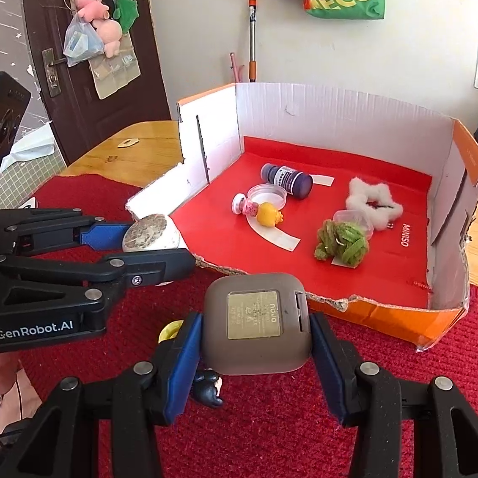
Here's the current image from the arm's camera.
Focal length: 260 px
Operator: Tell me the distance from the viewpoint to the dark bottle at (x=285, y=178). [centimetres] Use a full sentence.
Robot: The estimated depth of the dark bottle at (x=285, y=178) from the camera is 26.9 cm.
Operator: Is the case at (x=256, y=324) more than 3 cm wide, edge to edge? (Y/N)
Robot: Y
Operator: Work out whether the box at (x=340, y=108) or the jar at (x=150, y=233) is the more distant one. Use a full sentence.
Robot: From the camera's viewpoint, the farther of the box at (x=340, y=108) and the jar at (x=150, y=233) is the box.
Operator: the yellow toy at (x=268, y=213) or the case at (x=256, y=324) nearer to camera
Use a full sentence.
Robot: Weighing the yellow toy at (x=268, y=213) against the case at (x=256, y=324) for camera distance, the nearer is the case.
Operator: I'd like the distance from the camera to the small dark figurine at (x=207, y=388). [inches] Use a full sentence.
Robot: The z-distance from the camera to the small dark figurine at (x=207, y=388) is 5.3 in.
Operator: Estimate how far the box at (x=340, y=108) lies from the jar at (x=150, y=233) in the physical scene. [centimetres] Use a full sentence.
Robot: The jar at (x=150, y=233) and the box at (x=340, y=108) sit about 25.5 cm from each other.
